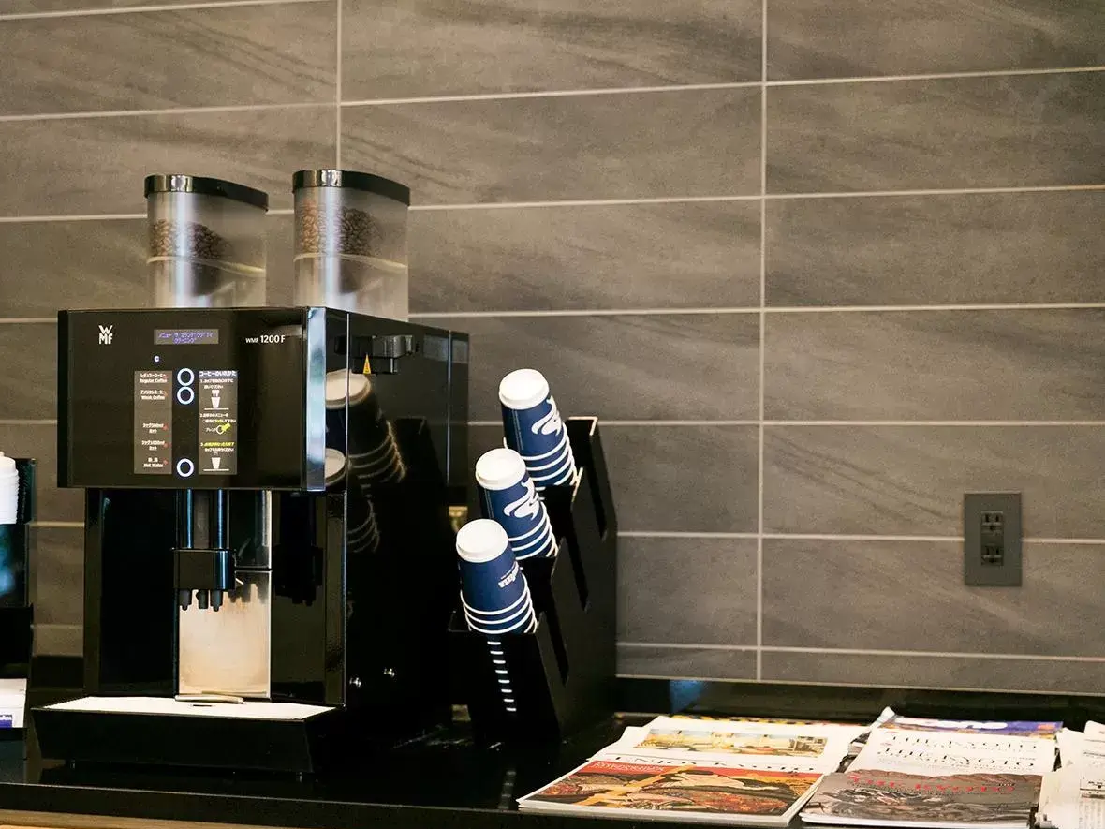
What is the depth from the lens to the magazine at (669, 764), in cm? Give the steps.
Edges: (518, 803), (864, 730)
Real span parallel to the image plane ~ 38.7 cm
Apparent span = sqrt((864 - 518)**2 + (803 - 730)**2) = 354 px
Focal length ~ 1470 px
Distance from the camera = focal length * real span / apparent span = 1470 * 38.7 / 354 = 160.7 cm
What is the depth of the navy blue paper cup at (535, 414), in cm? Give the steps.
Edges: (514, 370), (544, 455)
Real span parallel to the image plane ~ 11.0 cm
Apparent span = sqrt((544 - 514)**2 + (455 - 370)**2) = 90 px
Distance from the camera = focal length * real span / apparent span = 1470 * 11.0 / 90 = 179.7 cm
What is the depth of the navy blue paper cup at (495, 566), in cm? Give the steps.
Edges: (488, 519), (488, 612)
Real span parallel to the image plane ~ 10.7 cm
Apparent span = 612 - 519 = 93 px
Distance from the camera = focal length * real span / apparent span = 1470 * 10.7 / 93 = 169.1 cm
